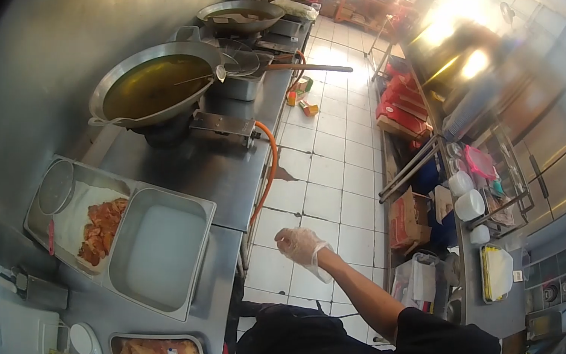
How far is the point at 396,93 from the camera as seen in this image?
6.906ft

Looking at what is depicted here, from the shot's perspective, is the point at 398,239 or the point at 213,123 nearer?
the point at 213,123

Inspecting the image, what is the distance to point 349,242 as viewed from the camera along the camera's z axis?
1642mm

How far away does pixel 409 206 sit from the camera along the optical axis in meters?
1.335

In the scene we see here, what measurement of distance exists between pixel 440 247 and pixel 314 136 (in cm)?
155.6

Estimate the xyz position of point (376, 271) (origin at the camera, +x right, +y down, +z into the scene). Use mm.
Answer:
(682, 696, 1498)

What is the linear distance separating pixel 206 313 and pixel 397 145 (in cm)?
223.1

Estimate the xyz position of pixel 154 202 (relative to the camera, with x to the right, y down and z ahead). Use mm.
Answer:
(-392, 70, 618)

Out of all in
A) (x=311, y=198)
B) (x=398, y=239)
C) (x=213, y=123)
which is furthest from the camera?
(x=311, y=198)

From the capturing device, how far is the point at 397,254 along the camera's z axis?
141.9 centimetres

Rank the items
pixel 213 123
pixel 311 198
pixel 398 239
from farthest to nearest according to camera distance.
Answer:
pixel 311 198
pixel 398 239
pixel 213 123

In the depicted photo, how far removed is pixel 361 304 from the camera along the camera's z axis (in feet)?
1.325

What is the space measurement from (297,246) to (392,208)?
137.4 centimetres

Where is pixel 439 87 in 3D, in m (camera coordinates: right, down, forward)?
(1.200, -0.736, 1.418)

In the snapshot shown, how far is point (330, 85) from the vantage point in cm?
273.4

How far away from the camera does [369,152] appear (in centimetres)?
211.3

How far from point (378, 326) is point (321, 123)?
6.825 feet

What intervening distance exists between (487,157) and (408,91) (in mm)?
1434

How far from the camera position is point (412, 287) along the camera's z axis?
3.553 feet

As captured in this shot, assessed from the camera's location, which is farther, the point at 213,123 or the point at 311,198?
the point at 311,198

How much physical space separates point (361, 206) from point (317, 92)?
1460 mm

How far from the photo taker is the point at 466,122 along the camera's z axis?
101.7 cm
